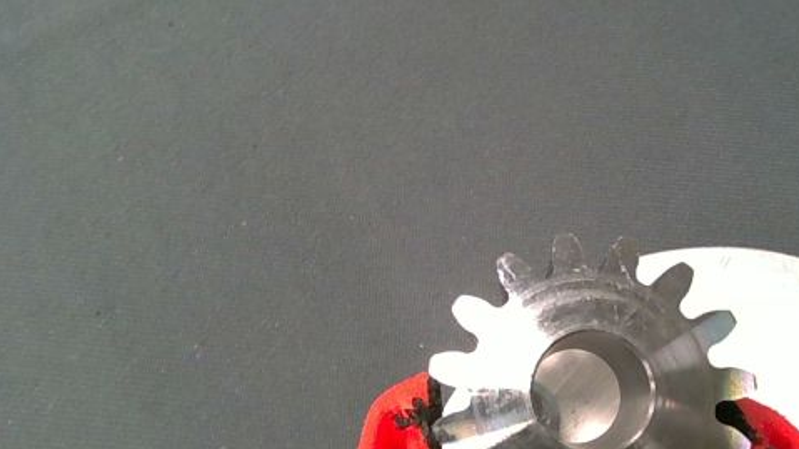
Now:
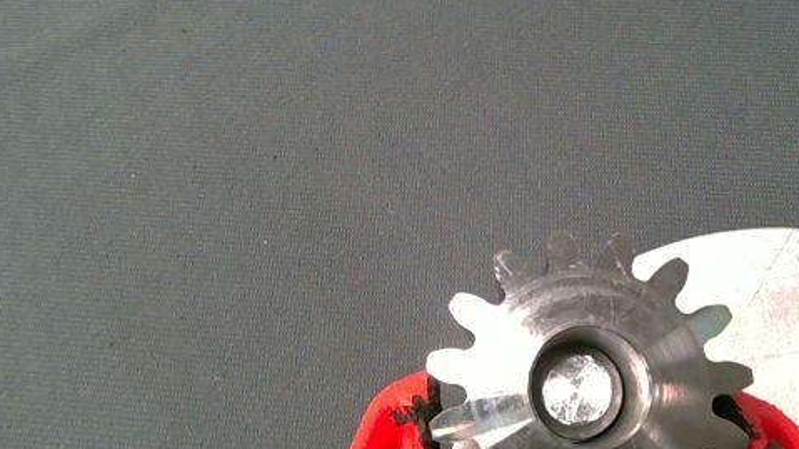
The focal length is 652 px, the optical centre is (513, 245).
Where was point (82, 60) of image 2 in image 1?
[72, 49]
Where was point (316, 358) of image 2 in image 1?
[288, 329]
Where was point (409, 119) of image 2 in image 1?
[380, 114]
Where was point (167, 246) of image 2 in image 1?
[152, 224]
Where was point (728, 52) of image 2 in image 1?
[672, 64]
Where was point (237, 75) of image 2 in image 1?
[221, 69]
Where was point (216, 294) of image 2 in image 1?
[197, 270]
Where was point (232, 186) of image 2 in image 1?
[214, 171]
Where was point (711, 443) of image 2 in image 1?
on the gripper
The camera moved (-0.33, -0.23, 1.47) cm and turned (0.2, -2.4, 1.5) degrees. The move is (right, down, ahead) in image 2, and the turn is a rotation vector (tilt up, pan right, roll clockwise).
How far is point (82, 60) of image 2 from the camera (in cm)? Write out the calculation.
Match in image 1: (72, 49)
Lens distortion: small
Corrected for the turn = (72, 49) rotated by (-0.2, 2.4, -1.5) degrees = (106, 68)
Disparity in x = 106 - 82 = 24 px
Pixels from centre = 106 - 513 = -407 px
Depth = (focal length * move right - pixels from centre * move ahead) / disparity = (652 * (-0.33) - (-407) * 1.47) / 24 = (-215.16 - (-598.29)) / 24 = 383.13 / 24 = 16.0 cm
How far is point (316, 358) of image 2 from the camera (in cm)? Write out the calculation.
Match in image 1: (288, 329)
Lens distortion: small
Corrected for the turn = (288, 329) rotated by (-0.2, 2.4, -1.5) degrees = (320, 336)
Disparity in y = 336 - 358 = -22 px
Pixels from centre = 336 - 245 = 91 px
Depth = (focal length * move down - pixels from centre * move ahead) / disparity = (652 * (-0.23) - 91 * 1.47) / (-22) = (-149.96 - 133.77) / (-22) = -283.73 / (-22) = 12.9 cm
